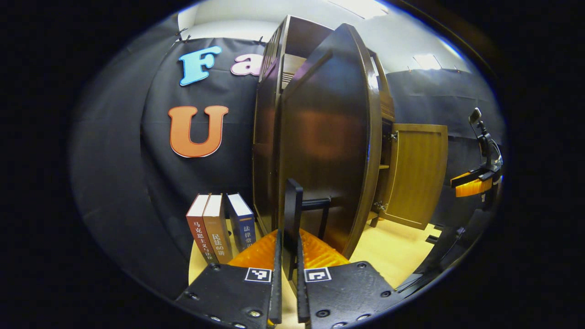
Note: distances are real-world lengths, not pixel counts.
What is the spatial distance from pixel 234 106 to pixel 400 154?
2.772ft

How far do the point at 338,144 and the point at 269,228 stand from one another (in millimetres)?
348

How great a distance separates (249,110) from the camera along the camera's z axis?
71.2 centimetres

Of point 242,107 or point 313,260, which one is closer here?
point 313,260

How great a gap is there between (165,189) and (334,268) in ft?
2.740

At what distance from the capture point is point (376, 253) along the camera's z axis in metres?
0.396

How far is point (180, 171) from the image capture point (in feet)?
1.919

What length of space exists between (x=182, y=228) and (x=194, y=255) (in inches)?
15.52

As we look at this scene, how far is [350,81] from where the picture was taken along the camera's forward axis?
9.6cm

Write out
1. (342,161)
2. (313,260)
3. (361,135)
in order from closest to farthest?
(313,260) < (361,135) < (342,161)

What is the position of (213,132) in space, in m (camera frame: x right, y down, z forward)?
(-0.387, -0.193, 0.643)

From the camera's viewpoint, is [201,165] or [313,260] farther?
[201,165]

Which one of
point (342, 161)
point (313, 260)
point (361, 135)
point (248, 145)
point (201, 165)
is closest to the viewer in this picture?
point (313, 260)

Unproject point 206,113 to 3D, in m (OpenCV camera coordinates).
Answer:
(-0.423, -0.302, 0.608)

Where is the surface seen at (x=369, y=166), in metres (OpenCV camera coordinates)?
(0.057, 0.000, 0.095)

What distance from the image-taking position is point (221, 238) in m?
0.286

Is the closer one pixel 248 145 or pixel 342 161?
pixel 342 161

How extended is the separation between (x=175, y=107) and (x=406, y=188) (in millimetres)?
1175

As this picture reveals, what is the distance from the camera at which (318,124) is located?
15.4 centimetres

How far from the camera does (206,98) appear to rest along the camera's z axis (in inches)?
23.17

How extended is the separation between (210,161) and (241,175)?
0.183 meters

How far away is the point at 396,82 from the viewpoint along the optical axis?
0.888m

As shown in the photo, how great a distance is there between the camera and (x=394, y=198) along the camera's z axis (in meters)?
0.535
